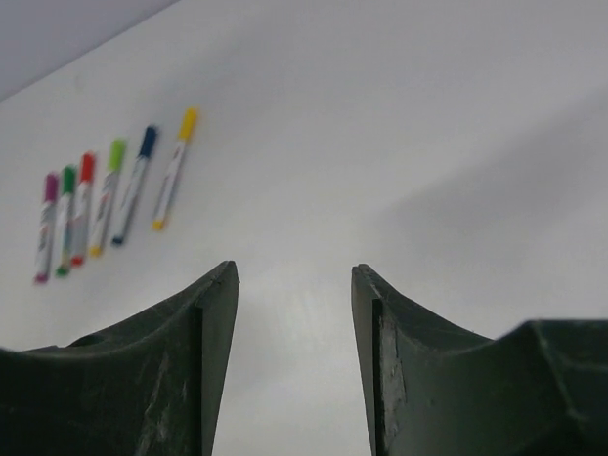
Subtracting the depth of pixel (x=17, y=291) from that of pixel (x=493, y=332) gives -6.9 inches.
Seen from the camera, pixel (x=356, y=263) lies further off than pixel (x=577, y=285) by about 2.3 inches.
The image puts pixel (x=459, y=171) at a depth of 11.5 inches.
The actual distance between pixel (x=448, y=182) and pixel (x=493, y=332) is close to 4.5 inches.
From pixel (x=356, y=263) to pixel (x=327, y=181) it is 3.1 inches.
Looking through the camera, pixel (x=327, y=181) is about 13.1 inches away.
